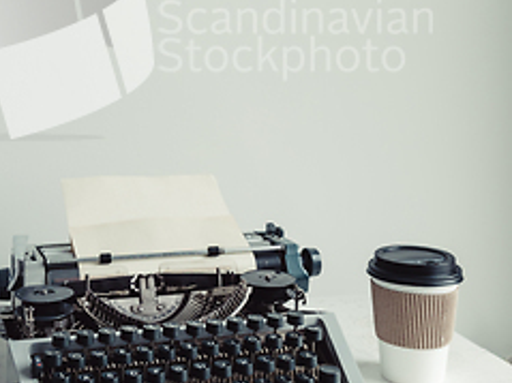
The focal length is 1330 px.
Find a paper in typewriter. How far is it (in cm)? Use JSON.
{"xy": [153, 225], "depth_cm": 128.8}
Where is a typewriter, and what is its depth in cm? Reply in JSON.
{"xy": [170, 362], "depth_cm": 112.6}
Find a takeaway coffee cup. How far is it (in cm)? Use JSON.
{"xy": [414, 311], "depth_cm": 121.1}
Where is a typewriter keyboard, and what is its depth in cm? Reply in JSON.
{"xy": [187, 377], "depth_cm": 109.7}
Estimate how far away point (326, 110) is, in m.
1.594
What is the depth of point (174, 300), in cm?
123.9
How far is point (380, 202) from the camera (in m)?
1.610
